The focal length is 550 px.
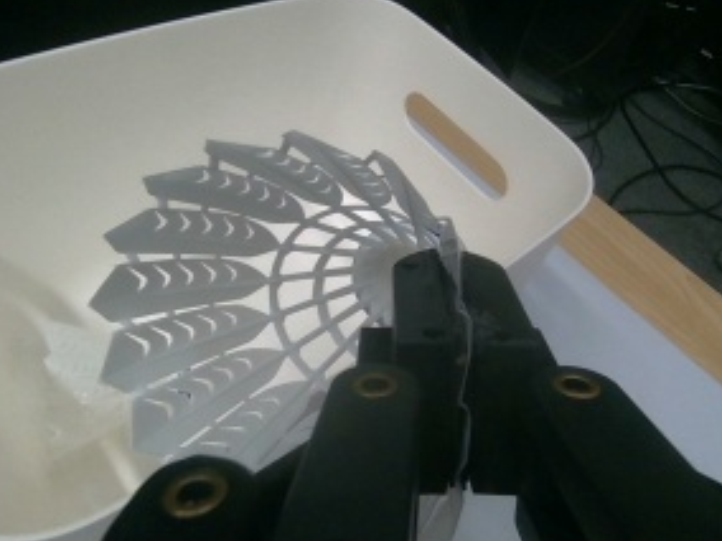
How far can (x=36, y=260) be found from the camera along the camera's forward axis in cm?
29.9

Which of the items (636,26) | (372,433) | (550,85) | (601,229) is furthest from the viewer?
(550,85)

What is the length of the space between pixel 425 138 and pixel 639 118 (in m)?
1.544

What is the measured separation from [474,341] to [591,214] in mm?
423

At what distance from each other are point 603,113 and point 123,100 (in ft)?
5.246

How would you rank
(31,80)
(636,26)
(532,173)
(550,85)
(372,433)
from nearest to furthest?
(372,433), (31,80), (532,173), (636,26), (550,85)

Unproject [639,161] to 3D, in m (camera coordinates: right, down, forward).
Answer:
(0.769, -0.302, 1.483)

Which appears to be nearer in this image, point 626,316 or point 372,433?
point 372,433

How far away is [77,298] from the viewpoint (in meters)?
0.324

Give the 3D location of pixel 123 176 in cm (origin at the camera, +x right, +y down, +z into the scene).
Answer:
(-12.4, -4.9, 29.5)

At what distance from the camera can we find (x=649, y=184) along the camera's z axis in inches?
56.31

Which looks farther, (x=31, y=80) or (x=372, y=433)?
(x=31, y=80)

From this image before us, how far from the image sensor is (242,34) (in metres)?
0.277

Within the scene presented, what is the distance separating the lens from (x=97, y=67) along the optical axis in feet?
0.807

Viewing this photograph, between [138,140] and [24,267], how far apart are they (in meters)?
0.091

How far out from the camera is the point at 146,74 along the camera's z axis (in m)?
0.262

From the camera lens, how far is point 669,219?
1361mm

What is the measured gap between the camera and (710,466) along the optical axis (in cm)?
31.7

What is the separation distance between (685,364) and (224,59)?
1.114 feet

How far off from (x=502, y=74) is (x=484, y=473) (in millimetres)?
1542

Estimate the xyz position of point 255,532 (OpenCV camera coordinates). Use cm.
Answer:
(-1.1, 2.7, 5.7)

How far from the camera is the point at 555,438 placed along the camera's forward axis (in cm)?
6.2

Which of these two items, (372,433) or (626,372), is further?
(626,372)
